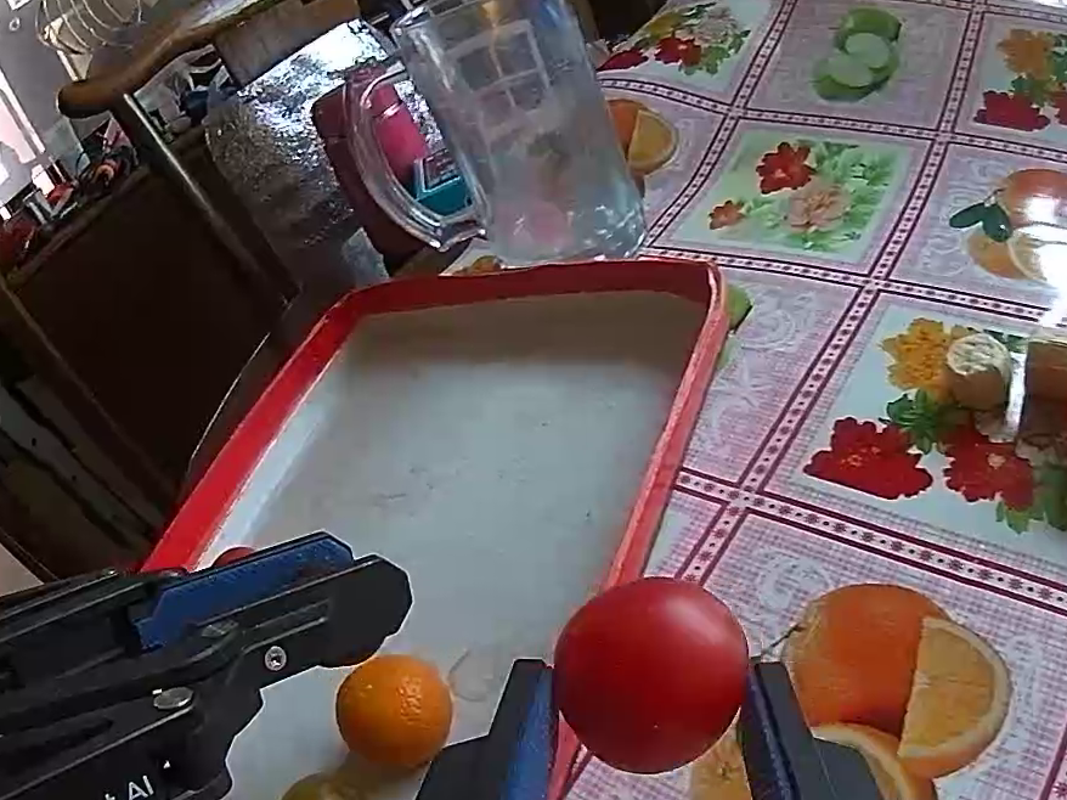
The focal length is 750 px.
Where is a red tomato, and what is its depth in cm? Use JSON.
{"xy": [648, 670], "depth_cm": 11.2}
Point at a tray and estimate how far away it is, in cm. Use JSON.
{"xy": [506, 423], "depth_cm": 29.4}
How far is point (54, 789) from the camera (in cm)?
7.4
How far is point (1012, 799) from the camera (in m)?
0.157
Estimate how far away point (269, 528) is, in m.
0.299
